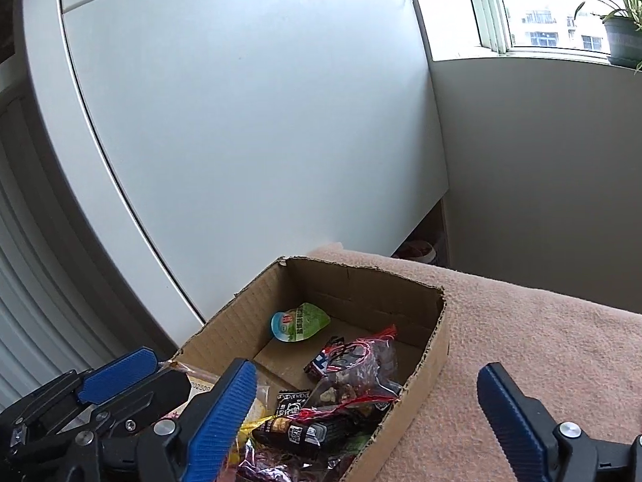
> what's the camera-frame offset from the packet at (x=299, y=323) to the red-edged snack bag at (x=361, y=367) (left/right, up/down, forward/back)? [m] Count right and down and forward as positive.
0.054, 0.010, -0.097
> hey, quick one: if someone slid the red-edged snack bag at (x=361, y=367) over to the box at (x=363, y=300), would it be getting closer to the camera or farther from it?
farther
